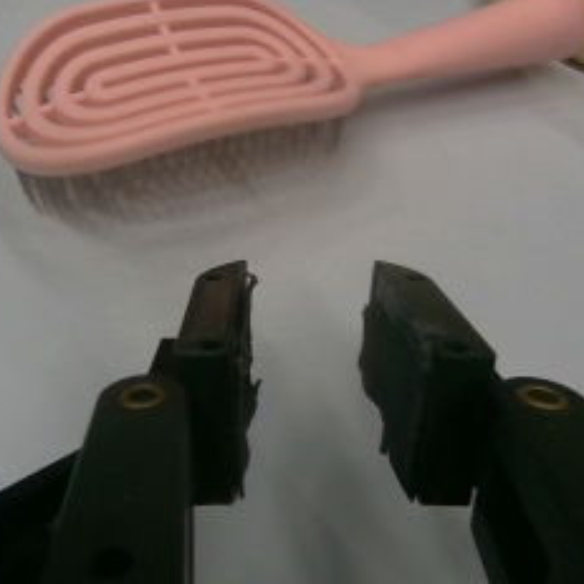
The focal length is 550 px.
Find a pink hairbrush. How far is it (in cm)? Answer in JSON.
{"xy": [160, 72], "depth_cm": 17.1}
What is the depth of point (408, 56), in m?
0.20
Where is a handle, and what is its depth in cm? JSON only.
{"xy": [529, 31], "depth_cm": 21.2}
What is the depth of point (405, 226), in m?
0.18
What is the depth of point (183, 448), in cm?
6.1
